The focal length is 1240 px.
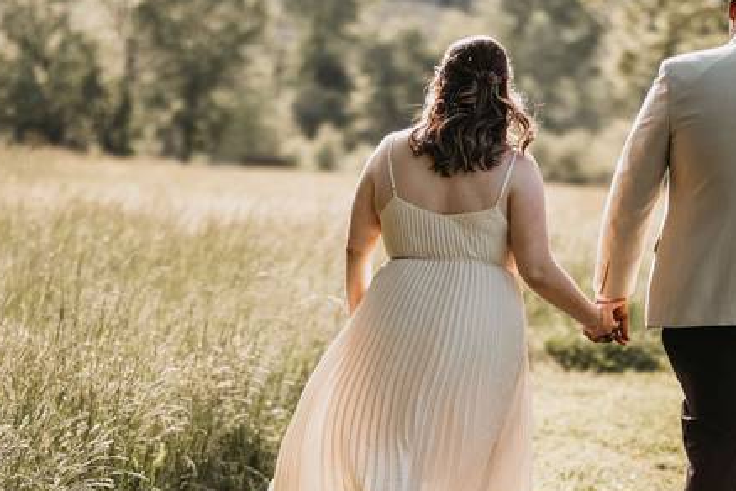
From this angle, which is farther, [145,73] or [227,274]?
[145,73]

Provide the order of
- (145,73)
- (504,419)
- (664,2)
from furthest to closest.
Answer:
(145,73) > (664,2) > (504,419)

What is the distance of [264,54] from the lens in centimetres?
5976

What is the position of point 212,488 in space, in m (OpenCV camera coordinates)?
(-0.80, 1.25, 6.39)

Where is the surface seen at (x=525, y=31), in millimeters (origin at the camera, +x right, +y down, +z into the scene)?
(9587, -13023, 75369)

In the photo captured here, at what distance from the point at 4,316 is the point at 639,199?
410cm

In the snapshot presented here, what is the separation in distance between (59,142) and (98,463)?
2012 inches

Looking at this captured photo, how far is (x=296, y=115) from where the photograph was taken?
68.4 m

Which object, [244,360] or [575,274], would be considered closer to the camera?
[244,360]

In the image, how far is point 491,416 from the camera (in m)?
4.34

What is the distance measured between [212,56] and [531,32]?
24588mm

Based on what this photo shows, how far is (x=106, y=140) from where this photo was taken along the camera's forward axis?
5580 cm

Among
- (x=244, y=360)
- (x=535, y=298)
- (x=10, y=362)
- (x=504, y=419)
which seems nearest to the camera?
(x=504, y=419)

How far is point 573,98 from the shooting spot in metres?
72.4

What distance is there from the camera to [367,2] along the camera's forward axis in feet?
236

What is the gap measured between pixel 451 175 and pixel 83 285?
14.2 ft

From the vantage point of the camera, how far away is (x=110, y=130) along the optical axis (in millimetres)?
55520

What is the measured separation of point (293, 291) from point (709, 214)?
520 centimetres

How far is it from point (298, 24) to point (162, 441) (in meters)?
67.3

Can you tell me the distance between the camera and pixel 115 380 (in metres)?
6.27

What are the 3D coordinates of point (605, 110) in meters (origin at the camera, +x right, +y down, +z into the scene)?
(14.03, -7.97, 72.56)

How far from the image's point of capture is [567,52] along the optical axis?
73495 mm
